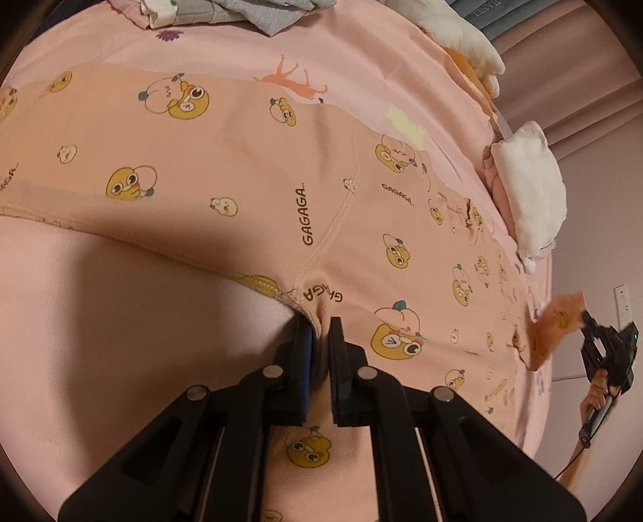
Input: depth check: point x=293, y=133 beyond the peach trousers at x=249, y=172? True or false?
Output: true
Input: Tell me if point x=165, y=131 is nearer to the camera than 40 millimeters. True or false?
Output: false
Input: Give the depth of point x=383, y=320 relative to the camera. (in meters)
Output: 0.131
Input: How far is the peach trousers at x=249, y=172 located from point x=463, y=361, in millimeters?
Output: 196
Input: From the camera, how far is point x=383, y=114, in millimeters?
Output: 212
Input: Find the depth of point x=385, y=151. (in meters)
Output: 0.189
